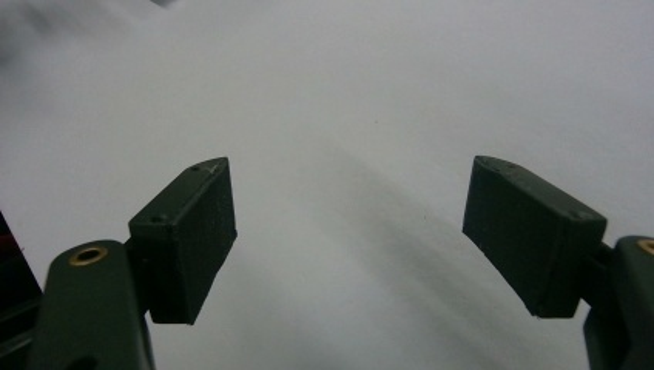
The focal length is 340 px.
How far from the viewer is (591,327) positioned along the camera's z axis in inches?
2.68

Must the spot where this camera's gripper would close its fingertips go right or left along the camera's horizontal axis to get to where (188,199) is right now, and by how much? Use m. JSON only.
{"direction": "left", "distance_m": 0.041}

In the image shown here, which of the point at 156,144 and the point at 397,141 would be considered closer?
the point at 397,141

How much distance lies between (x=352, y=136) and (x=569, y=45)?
11.9cm

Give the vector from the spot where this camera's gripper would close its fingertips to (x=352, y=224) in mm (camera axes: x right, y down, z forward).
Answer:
(3, 12, 44)

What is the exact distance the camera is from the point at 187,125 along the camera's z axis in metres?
0.212

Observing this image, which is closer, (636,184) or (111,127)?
(636,184)

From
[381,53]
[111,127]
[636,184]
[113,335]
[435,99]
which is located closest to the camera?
[113,335]

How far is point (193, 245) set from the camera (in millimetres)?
77

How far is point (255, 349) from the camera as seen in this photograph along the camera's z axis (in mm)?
143

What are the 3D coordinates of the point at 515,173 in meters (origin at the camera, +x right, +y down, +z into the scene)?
(0.050, -0.003, 0.087)

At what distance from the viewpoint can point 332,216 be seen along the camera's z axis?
0.526 feet

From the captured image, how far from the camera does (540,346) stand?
118 millimetres

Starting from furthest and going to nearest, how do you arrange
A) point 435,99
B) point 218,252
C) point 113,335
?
point 435,99, point 218,252, point 113,335

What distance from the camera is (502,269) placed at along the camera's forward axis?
0.288 feet

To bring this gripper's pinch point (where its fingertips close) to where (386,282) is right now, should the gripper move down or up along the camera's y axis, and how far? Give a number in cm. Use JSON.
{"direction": "down", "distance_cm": 3.5}

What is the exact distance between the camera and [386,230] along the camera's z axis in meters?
0.151

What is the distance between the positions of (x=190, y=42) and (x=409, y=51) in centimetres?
16.3

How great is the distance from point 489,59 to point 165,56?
22.2 centimetres

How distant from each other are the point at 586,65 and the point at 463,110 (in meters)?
0.062

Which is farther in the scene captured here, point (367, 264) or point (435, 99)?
point (435, 99)

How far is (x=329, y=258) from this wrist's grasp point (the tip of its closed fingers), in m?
0.048

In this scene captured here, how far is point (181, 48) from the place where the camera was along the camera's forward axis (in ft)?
0.819

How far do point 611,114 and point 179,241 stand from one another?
182 mm

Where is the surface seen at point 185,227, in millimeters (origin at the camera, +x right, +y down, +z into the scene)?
(-31, 9, 73)

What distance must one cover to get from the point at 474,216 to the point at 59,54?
1.171ft

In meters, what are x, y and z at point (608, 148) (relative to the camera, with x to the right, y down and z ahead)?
(0.121, -0.015, 0.142)
